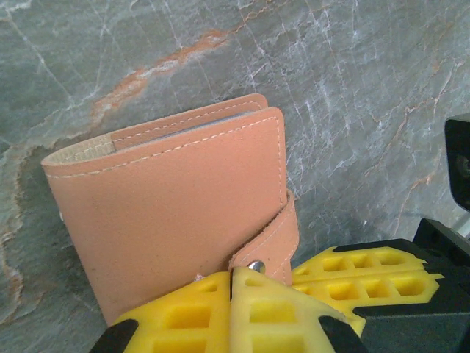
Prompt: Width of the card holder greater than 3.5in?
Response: no

